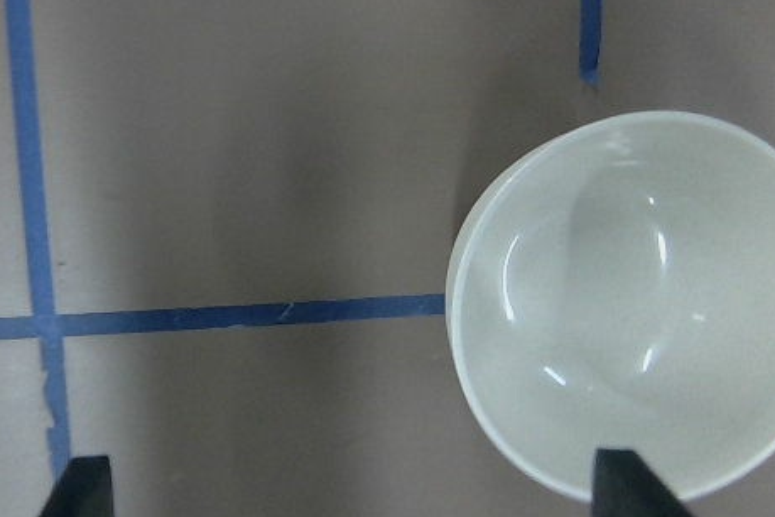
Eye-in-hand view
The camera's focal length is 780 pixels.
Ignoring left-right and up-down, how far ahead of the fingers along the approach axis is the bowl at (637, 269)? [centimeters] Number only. 19.5
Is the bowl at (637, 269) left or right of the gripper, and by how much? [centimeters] 14.4 right
